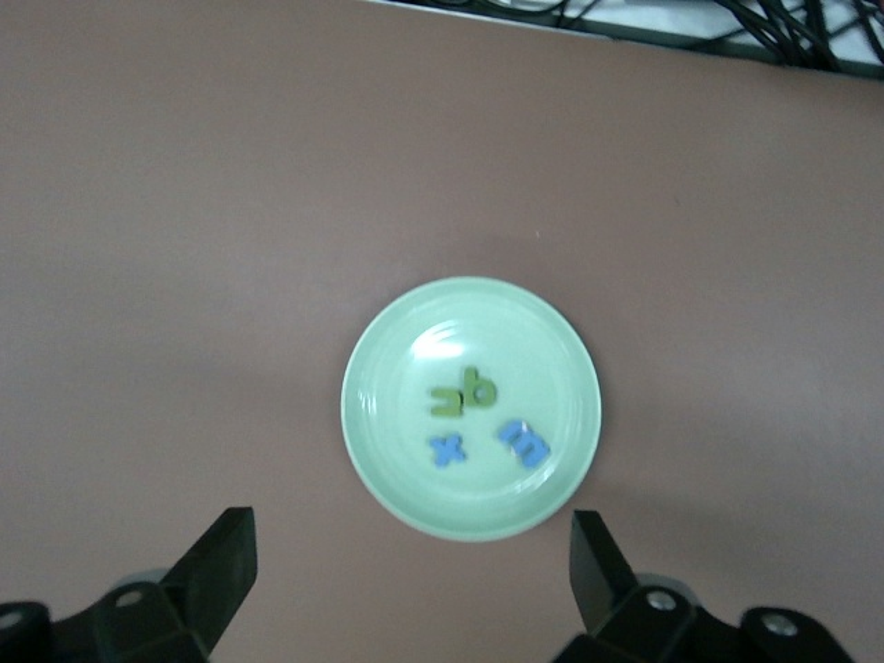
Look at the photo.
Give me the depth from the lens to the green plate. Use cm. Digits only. 43.4
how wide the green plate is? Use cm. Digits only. 19.8
